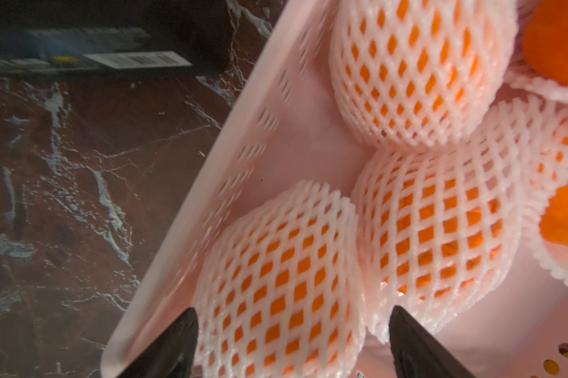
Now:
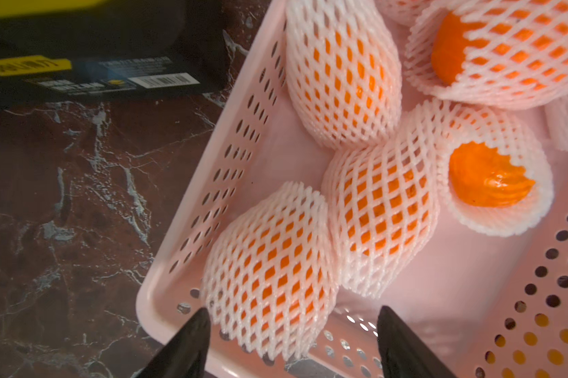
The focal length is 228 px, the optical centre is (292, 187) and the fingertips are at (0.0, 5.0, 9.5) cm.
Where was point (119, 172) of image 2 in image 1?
[88, 176]
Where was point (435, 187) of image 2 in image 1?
[519, 223]
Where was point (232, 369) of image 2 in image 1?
out of view
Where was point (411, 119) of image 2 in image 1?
[492, 121]
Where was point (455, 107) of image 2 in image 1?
[560, 112]
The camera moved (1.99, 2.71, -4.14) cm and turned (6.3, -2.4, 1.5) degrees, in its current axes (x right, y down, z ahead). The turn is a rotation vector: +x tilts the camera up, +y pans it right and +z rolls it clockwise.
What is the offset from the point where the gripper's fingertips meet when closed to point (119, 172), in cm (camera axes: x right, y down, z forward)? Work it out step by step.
Same point in image 1: (88, 176)
Lens distortion: small
Without the rotation = (88, 176) rotated by (-6.3, 2.4, -1.5) degrees = (104, 206)
Shift in y = 206 - 172 = 34 px
Pixels from centre = 206 - 187 = 19 px
Depth = (focal length × move down - pixels from centre × move ahead) / shift = (228 × 2.71 - 19 × (-4.14)) / 34 = (617.88 - (-78.66)) / 34 = 696.54 / 34 = 20.5 cm
Right of the camera ≈ -15.6 cm
Down from the camera ≈ -1.2 cm
Offset = (right, down, depth) - fingertips = (-15.6, -1.2, 20.5) - (0.0, 5.0, 9.5) = (-15.6, -6.2, 11.0) cm
Would closing now pinch that exact spot? no
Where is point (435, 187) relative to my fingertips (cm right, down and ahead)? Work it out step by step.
Same point in image 1: (519, 223)
Lens distortion: small
Without the rotation = (519, 223) rotated by (-6.3, 2.4, -1.5) degrees = (546, 245)
Shift in x = 546 - 435 = 111 px
Pixels from centre = 546 - 292 = 254 px
Depth = (focal length × move right - pixels from centre × move ahead) / shift = (228 × 1.99 - 254 × (-4.14)) / 111 = (453.72 - (-1051.56)) / 111 = 1505.28 / 111 = 13.6 cm
Right of the camera = (x - centre x) × depth / focal length = (435 - 292) × 13.6 / 228 = 8.5 cm
Down from the camera = (y - centre y) × depth / focal length = (187 - 187) × 13.6 / 228 = 0.0 cm
Offset = (right, down, depth) - fingertips = (8.5, 0.0, 13.6) - (0.0, 5.0, 9.5) = (8.5, -5.0, 4.1) cm
Would closing now pinch that exact spot? no
